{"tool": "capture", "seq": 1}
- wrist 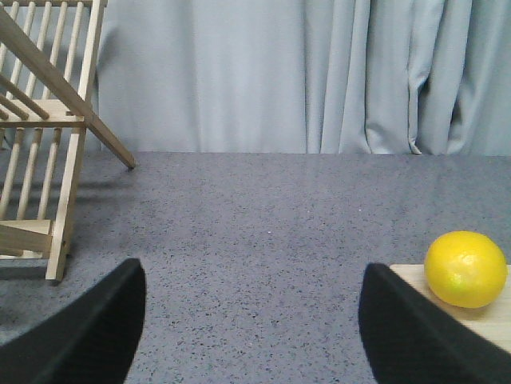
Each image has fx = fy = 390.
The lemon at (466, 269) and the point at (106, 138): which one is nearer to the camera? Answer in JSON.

{"answer": "lemon at (466, 269)"}

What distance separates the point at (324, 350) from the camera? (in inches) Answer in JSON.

{"answer_in": 13.5}

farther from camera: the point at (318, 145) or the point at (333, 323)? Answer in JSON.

{"answer": "point at (318, 145)"}

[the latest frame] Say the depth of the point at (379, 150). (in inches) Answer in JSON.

{"answer_in": 28.6}

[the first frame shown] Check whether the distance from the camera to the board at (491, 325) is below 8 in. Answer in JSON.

{"answer": false}

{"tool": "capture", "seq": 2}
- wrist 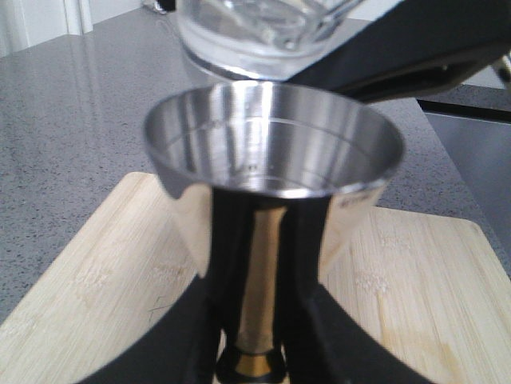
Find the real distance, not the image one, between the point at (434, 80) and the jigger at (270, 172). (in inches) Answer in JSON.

{"answer_in": 2.5}

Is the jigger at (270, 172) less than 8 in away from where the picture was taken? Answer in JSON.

{"answer": true}

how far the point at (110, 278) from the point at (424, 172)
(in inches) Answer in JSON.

{"answer_in": 12.5}

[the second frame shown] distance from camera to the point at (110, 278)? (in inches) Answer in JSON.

{"answer_in": 8.8}

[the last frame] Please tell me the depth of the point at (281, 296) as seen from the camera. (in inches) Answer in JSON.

{"answer_in": 2.9}

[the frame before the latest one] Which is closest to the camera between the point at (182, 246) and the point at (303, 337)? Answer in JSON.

{"answer": "point at (303, 337)"}

